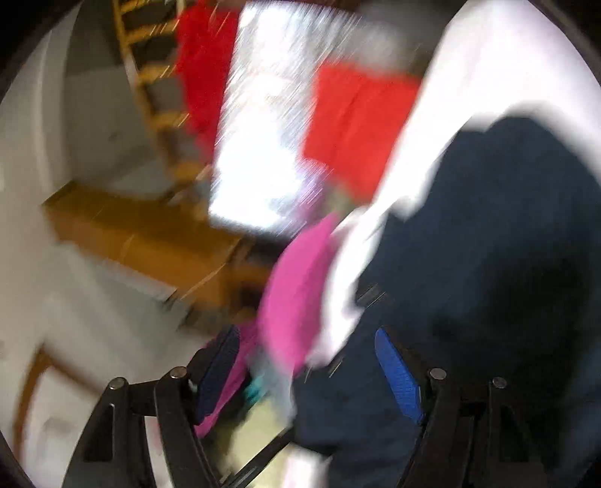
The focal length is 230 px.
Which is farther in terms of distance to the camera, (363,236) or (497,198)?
(363,236)

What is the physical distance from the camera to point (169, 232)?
1040mm

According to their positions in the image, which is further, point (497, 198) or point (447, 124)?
point (447, 124)

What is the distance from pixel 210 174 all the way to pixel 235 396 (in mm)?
985

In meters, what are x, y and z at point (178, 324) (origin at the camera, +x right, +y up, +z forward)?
(-2.087, -1.032, 3.340)

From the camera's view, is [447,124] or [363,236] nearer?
[447,124]

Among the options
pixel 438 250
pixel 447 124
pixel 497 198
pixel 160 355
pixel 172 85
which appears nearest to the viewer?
pixel 497 198

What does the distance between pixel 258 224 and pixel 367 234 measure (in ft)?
2.22

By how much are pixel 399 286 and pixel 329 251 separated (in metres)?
0.30

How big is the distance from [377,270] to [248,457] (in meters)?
0.82

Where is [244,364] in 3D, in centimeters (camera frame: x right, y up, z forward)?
(-23.0, -39.3, 81.4)

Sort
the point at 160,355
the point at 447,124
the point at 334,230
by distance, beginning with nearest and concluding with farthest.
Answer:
1. the point at 447,124
2. the point at 334,230
3. the point at 160,355

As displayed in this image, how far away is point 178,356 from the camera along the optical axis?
3.06 meters

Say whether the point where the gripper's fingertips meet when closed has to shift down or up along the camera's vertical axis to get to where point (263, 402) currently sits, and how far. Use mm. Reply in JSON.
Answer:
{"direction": "down", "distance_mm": 505}

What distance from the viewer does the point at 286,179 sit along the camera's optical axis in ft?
2.98

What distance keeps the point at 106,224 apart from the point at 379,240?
56.37 inches

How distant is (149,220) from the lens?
106.3 cm

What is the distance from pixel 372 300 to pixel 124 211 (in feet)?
4.73

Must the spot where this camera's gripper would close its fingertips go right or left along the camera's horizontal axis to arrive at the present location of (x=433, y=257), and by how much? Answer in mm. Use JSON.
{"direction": "right", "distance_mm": 125}

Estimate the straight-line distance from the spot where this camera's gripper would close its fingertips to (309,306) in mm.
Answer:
430

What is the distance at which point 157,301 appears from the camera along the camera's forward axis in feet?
9.73

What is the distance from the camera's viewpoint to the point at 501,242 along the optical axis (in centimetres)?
11.6

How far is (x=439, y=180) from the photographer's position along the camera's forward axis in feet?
0.63

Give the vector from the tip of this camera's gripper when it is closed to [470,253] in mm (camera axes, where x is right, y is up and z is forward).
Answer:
(131, 44, 20)

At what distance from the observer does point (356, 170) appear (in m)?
0.64

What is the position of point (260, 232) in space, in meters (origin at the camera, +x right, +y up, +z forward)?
(-0.216, 0.147, 1.114)

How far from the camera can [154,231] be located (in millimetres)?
1023
